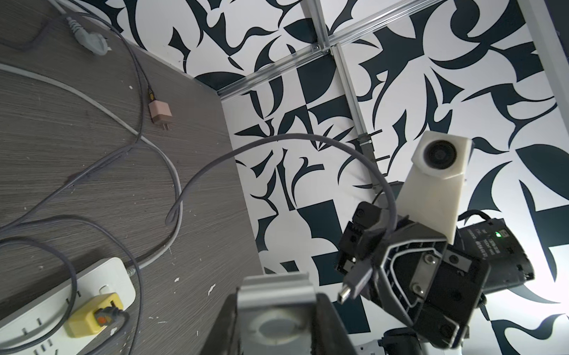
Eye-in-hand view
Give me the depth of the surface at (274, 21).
66.6 cm or so.
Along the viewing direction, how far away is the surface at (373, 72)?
Estimated at 78.6 cm.
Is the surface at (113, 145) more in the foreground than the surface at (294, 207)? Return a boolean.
True
